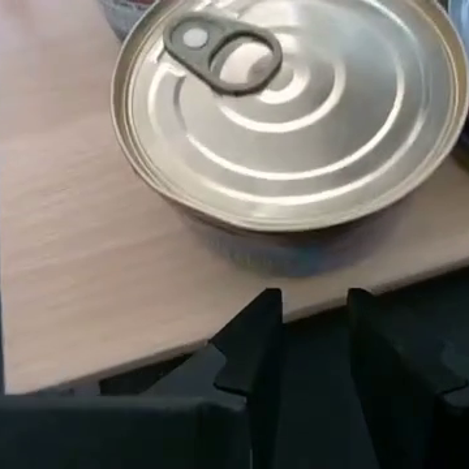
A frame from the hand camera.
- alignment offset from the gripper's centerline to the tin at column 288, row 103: left 1 cm; up 5 cm
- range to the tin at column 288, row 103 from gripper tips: 5 cm
